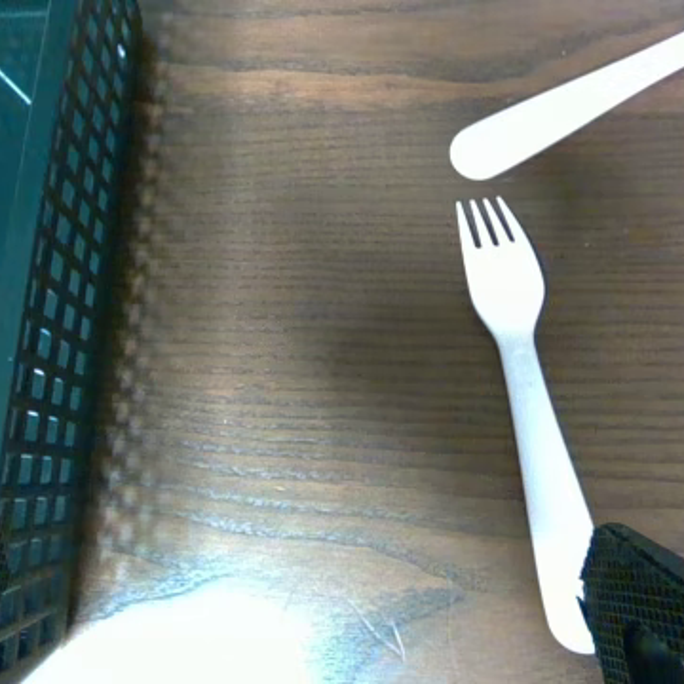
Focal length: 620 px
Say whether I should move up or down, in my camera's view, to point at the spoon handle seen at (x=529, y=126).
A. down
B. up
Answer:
B
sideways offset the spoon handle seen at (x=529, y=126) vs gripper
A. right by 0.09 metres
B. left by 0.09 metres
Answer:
A
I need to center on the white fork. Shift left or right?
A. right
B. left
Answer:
A
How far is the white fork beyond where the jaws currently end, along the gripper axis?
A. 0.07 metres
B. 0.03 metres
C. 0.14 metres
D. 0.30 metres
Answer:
C
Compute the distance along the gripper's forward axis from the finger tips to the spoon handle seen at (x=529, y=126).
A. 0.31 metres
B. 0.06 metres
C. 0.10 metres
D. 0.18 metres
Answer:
D
